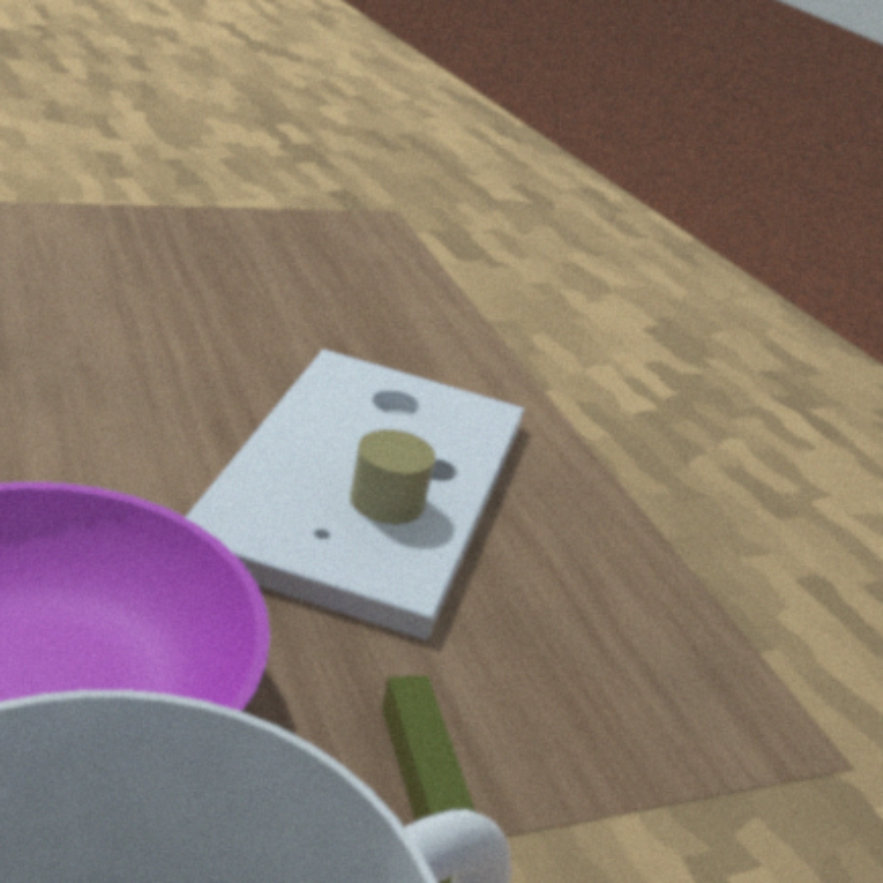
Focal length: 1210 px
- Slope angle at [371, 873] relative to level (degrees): 89
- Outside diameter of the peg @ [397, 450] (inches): 1
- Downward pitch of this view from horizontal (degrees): 31
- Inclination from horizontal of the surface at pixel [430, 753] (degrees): 0
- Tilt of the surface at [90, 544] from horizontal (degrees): 45
